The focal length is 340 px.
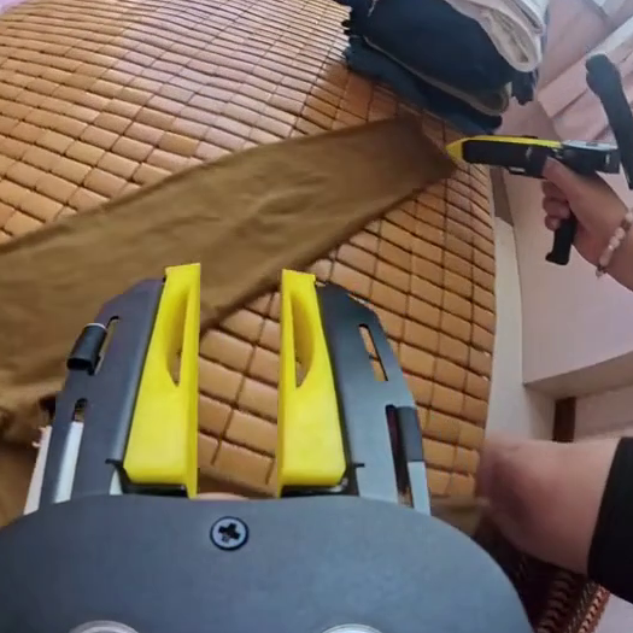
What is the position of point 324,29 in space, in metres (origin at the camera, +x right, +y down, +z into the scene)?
(0.054, -0.639, 0.600)

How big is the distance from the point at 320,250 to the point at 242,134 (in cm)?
20.0

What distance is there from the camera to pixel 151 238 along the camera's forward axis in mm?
332

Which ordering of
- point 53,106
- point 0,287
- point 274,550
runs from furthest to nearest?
point 53,106 > point 0,287 > point 274,550

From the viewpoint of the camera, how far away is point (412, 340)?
42.6 centimetres

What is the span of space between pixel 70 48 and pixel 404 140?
0.61 meters

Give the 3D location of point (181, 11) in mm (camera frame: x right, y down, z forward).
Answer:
(-242, -612, 464)

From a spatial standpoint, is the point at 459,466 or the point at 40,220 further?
the point at 459,466

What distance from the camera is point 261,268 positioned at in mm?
374

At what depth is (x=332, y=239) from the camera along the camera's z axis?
0.42 meters

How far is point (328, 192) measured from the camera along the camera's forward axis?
44.3 centimetres

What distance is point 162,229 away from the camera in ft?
1.11

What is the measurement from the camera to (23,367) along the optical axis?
24.6 centimetres

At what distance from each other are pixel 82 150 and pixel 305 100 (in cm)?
36.0

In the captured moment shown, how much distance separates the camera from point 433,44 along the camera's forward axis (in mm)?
387

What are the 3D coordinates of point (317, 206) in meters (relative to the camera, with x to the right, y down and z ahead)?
(0.005, -0.141, 0.429)

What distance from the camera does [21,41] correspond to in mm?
310

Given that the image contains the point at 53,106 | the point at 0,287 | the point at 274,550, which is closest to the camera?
the point at 274,550

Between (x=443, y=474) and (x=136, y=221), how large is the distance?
0.47 metres

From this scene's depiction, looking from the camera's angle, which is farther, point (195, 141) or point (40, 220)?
point (195, 141)

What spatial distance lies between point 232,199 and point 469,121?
0.48m

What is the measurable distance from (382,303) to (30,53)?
2.299 feet

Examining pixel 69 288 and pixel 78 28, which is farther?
pixel 78 28
